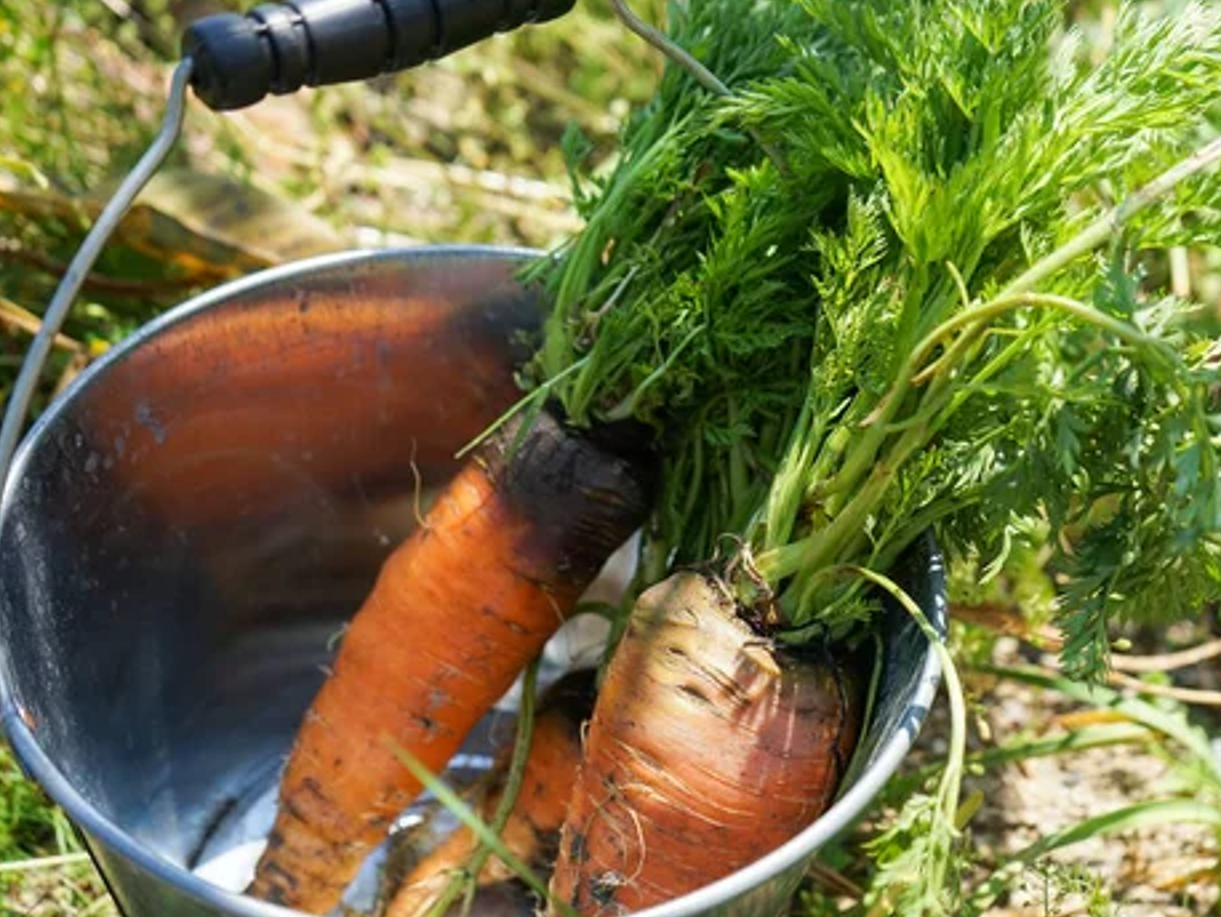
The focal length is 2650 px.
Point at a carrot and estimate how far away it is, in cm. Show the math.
Pixel: (446, 643)
Edge pixels: (265, 899), (595, 435)
Size in pixels = sqrt((595 - 265)^2 + (899 - 435)^2) = 569 px
Real size ≈ 15.3 cm
Depth = focal length * real size / size in pixels = 2650 * 15.3 / 569 = 71.3 cm
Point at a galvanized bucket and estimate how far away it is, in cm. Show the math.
Pixel: (265, 577)
Edge pixels: (17, 457), (817, 849)
Size in pixels = sqrt((817 - 17)^2 + (849 - 457)^2) = 891 px
Real size ≈ 24.8 cm
Depth = focal length * real size / size in pixels = 2650 * 24.8 / 891 = 73.8 cm
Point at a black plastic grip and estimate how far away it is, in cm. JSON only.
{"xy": [379, 22], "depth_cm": 63.5}
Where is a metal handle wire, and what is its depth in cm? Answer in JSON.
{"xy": [67, 305], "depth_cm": 63.0}
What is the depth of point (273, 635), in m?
0.78
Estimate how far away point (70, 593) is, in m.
0.69
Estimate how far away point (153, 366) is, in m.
0.71
